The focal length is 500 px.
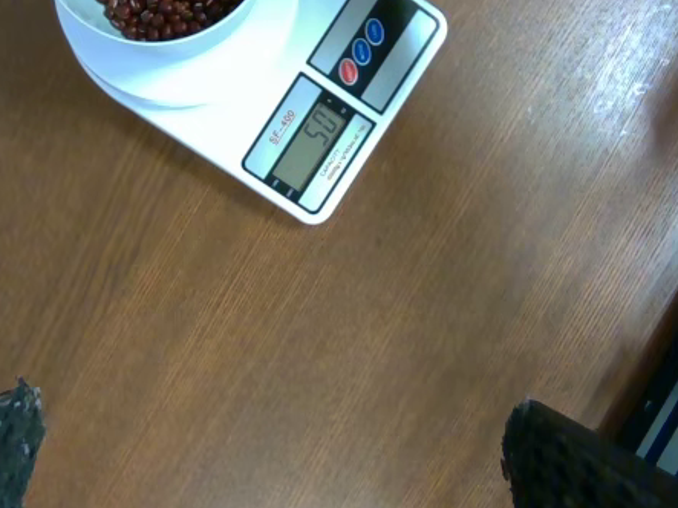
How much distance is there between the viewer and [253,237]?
0.314 meters

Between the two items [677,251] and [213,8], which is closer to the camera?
[213,8]

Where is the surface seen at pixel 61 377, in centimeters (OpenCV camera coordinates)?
(-18.0, 8.0, 30.4)

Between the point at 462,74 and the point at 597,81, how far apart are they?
8.5cm

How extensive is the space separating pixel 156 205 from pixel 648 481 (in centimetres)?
29.2

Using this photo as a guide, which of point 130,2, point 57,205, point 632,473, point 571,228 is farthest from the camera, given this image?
point 571,228

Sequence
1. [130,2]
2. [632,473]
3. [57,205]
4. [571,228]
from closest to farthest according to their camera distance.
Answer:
1. [632,473]
2. [130,2]
3. [57,205]
4. [571,228]

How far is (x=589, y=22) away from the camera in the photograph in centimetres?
33.2

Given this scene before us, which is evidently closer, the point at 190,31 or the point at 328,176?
the point at 190,31

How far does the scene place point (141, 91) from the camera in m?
0.269

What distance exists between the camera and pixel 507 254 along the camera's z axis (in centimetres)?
32.8

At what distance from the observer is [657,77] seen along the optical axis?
336 mm

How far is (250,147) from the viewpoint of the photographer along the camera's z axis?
291mm

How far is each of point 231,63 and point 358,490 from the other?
27.3cm

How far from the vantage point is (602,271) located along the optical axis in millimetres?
333

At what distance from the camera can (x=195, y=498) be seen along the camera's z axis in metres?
0.312

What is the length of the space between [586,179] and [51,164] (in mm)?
344

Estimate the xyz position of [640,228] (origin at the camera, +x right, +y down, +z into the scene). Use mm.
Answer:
(189, -16, 335)

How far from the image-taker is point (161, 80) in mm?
269

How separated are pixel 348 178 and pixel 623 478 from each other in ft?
0.808

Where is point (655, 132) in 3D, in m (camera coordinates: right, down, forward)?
(0.199, -0.077, 0.336)

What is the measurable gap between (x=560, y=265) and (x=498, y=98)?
0.113 meters

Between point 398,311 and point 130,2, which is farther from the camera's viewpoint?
point 398,311
